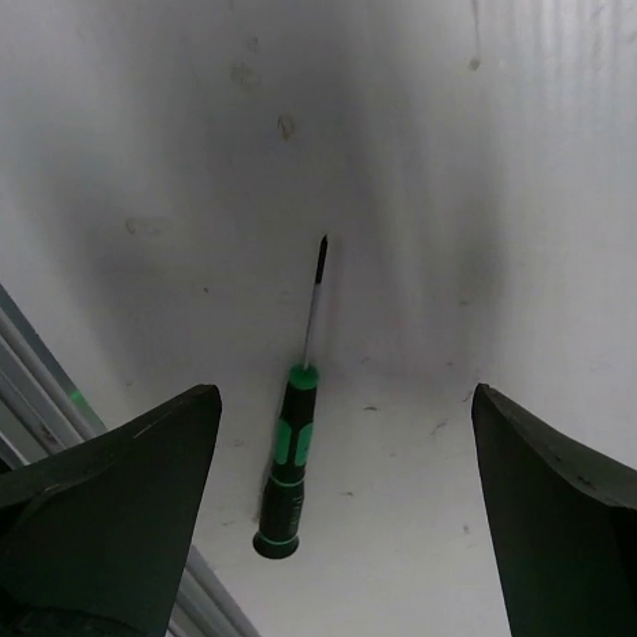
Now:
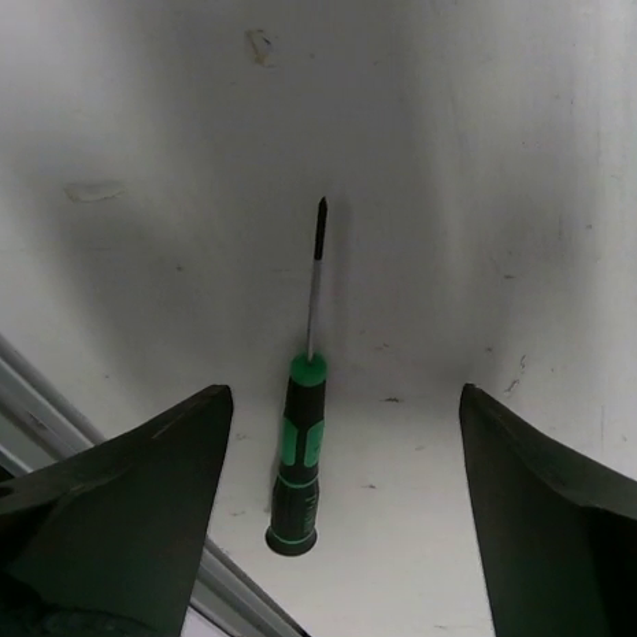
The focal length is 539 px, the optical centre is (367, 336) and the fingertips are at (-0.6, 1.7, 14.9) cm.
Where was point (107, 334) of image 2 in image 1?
[135, 345]
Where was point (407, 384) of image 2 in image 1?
[385, 393]
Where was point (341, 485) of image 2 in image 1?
[322, 491]
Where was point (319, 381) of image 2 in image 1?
[312, 386]
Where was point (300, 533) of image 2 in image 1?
[286, 534]
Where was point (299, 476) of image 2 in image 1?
[289, 475]
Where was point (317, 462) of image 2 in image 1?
[305, 463]
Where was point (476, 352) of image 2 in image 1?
[439, 366]
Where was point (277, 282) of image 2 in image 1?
[282, 304]
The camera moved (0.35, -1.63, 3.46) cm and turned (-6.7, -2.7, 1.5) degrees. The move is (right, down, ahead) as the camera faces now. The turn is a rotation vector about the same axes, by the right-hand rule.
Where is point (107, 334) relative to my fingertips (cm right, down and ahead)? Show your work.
In image 1: (135, 345)
Lens distortion: small
With the camera's turn undone = (135, 345) rotated by (6.7, 2.7, -1.5) degrees = (163, 288)
Shift in x = 163 − 107 = 56 px
Pixels from centre = 163 − 367 = -204 px
Depth = (focal length × move right − pixels from centre × move ahead) / shift = (539 × 0.35 − (-204) × 3.46) / 56 = (188.65 − (-705.84)) / 56 = 894.49 / 56 = 16.0 cm
Right of the camera = (x − centre x) × depth / focal length = (107 − 367) × 16.0 / 539 = -7.7 cm
Down from the camera = (y − centre y) × depth / focal length = (334 − 336) × 16.0 / 539 = -0.1 cm
From the fingertips = (right, down, depth) − fingertips = (-7.7, -0.1, 16.0) − (-0.6, 1.7, 14.9) = (-7.1, -1.8, 1.1) cm
Between the fingers? no
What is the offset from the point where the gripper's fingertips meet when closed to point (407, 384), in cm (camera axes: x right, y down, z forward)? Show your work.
In image 1: (385, 393)
Lens distortion: small
With the camera's turn undone = (385, 393) rotated by (6.7, 2.7, -1.5) degrees = (411, 329)
Shift in y = 329 − 384 = -55 px
Pixels from centre = 329 − 336 = -7 px
Depth = (focal length × move down − pixels from centre × move ahead) / shift = (539 × (-1.63) − (-7) × 3.46) / (-55) = (-878.57 − (-24.22)) / (-55) = -854.35 / (-55) = 15.5 cm
Right of the camera = (x − centre x) × depth / focal length = (407 − 367) × 15.5 / 539 = 1.2 cm
Down from the camera = (y − centre y) × depth / focal length = (384 − 336) × 15.5 / 539 = 1.4 cm
From the fingertips = (right, down, depth) − fingertips = (1.2, 1.4, 15.5) − (-0.6, 1.7, 14.9) = (1.8, -0.3, 0.6) cm
Between the fingers? maybe
